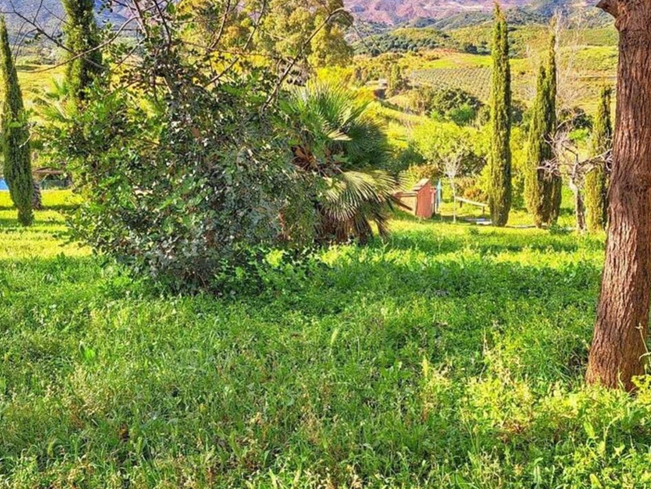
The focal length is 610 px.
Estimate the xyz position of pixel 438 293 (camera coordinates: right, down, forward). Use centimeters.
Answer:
(104, 44, 567)

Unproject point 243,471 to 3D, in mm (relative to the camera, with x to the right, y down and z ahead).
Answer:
(-384, 1059, 2943)

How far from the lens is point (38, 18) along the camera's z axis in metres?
5.20

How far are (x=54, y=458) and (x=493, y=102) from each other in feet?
64.4

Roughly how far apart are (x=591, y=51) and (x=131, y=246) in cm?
5191

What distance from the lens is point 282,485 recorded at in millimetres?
2805

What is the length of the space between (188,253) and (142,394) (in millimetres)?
1981

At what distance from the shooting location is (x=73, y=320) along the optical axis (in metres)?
5.28

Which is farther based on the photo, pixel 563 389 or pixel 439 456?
pixel 563 389

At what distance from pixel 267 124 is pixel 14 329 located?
9.10 ft

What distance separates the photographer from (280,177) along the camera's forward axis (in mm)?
5737

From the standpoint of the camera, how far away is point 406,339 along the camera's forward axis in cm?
458

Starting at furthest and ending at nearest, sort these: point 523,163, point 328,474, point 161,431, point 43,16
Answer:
1. point 523,163
2. point 43,16
3. point 161,431
4. point 328,474

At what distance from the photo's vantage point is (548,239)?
11396 millimetres

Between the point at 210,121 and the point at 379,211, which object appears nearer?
the point at 210,121

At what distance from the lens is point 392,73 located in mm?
51197

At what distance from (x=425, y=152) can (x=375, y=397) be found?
2852cm

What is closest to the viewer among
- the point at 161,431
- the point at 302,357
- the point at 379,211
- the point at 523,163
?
the point at 161,431

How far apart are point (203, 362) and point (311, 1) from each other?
9.17ft

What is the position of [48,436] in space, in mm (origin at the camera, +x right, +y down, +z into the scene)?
(-1497, 1032, 3389)

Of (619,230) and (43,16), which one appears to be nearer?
(619,230)

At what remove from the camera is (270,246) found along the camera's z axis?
5.97 meters

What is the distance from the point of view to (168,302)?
18.5 ft
